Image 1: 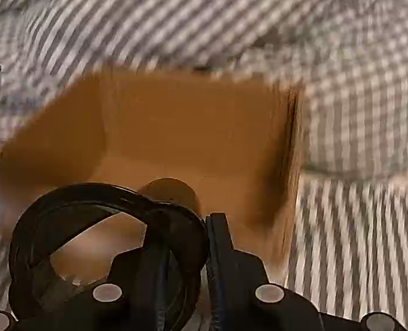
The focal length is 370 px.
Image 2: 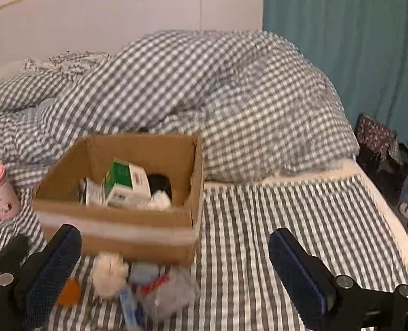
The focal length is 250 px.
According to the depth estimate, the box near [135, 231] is 34.4 centimeters from the camera.
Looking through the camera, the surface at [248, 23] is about 116.3 centimeters away.
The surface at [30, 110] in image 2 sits 56.1 centimeters from the camera.
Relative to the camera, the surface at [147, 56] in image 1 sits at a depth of 43.0 centimeters.
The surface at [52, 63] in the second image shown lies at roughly 83.5 centimeters from the camera.
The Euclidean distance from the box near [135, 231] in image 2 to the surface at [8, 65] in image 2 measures 120.9 centimeters.
